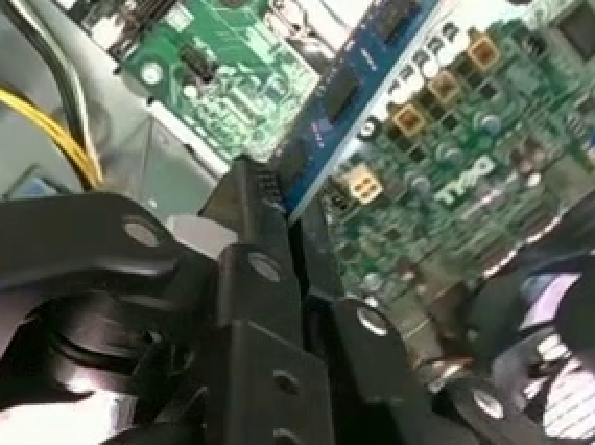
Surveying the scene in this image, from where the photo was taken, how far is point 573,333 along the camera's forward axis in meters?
0.27

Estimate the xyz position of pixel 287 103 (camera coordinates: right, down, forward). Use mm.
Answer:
(-5, -46, 329)

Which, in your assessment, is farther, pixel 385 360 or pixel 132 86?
pixel 132 86

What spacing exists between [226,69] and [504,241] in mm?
141

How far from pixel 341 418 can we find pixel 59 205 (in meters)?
0.05

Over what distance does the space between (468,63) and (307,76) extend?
0.06 metres

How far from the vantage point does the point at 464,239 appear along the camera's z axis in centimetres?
36.4

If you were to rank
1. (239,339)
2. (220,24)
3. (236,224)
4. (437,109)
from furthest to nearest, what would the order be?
(437,109) → (220,24) → (236,224) → (239,339)

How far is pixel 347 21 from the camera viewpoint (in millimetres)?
312

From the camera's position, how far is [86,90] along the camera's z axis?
326 mm

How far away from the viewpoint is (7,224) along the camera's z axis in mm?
101

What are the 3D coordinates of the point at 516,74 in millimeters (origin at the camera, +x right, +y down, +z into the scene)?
(84, -57, 334)

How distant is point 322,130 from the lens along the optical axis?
171 millimetres

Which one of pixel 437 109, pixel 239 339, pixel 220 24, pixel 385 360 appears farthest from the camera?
pixel 437 109

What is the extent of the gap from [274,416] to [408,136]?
0.25 metres

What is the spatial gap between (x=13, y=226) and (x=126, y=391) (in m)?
0.03

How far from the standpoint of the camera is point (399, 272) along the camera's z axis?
368 millimetres

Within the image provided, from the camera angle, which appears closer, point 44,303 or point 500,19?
point 44,303

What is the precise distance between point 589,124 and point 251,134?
5.31 inches

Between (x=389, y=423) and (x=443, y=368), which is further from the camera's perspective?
(x=443, y=368)

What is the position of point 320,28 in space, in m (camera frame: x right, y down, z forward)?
(0.008, -0.071, 0.313)

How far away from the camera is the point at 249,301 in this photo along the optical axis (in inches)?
4.49

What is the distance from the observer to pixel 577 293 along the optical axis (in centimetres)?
28.0
